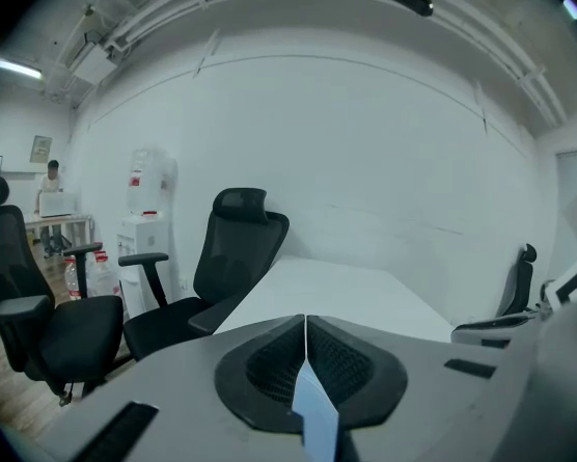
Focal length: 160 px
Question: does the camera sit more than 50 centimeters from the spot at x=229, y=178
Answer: yes

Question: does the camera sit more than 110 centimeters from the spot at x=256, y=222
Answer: no

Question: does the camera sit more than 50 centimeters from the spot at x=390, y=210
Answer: yes

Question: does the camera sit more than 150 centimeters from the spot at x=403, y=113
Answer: no

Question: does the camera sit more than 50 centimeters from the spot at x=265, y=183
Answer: yes

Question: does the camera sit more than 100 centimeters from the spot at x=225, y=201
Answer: no

